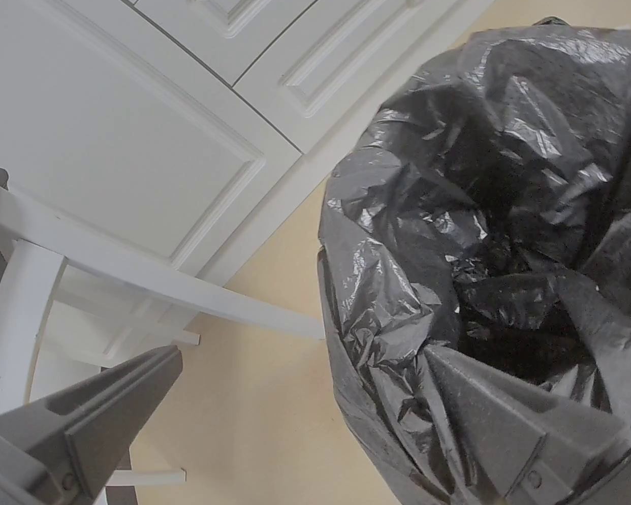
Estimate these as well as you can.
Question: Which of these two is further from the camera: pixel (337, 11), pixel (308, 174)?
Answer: Between pixel (337, 11) and pixel (308, 174), the object deeper in the scene is pixel (308, 174).

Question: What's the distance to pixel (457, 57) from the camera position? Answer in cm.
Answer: The estimated depth of pixel (457, 57) from the camera is 11.6 cm.

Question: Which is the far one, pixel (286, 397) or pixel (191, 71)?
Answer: Measured from the camera, the farther of pixel (286, 397) and pixel (191, 71) is pixel (286, 397).

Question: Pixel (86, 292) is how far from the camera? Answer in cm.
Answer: The estimated depth of pixel (86, 292) from the camera is 43.9 cm.

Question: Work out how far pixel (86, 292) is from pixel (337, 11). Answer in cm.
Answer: A string stretched from pixel (86, 292) to pixel (337, 11) would measure 71.5 cm.

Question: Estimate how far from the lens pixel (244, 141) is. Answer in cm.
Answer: The range from the camera to pixel (244, 141) is 40.0 cm.

